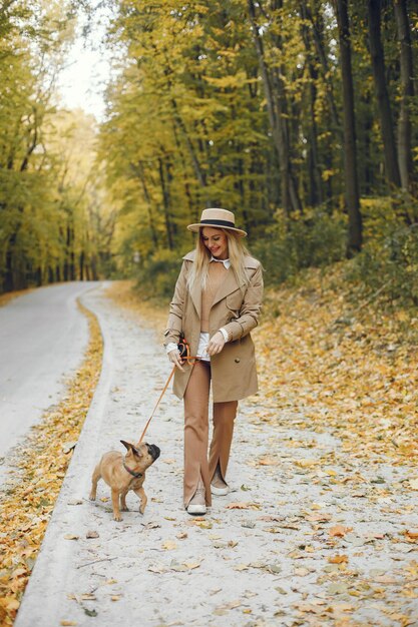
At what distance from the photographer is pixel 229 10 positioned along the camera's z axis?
1566cm

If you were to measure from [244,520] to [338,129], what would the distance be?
51.9 feet

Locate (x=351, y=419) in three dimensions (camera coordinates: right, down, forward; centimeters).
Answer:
(177, 131, 808)

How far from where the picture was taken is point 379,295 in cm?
1175

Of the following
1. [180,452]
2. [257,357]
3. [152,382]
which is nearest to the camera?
[180,452]

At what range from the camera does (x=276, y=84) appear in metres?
18.6

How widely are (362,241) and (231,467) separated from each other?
992cm

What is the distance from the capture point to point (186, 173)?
83.1ft

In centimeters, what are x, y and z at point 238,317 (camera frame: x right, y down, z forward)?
(23, 3, 520)

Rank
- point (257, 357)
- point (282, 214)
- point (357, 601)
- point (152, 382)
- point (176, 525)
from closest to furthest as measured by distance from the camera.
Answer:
point (357, 601), point (176, 525), point (152, 382), point (257, 357), point (282, 214)

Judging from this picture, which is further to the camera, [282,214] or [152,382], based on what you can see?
[282,214]

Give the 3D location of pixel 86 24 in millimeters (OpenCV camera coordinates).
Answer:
(-2932, -6934, 15586)

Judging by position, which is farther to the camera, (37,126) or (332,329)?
(37,126)

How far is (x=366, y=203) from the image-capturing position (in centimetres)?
1670

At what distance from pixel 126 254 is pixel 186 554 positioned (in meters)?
31.0

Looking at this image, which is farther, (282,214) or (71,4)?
(282,214)

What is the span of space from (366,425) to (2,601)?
512 cm

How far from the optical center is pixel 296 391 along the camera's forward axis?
9797mm

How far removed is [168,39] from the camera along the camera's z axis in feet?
52.7

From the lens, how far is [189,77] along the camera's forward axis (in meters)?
21.3

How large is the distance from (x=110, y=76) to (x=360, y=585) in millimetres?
22338

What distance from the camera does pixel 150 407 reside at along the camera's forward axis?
8805mm

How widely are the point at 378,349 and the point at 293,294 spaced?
569cm
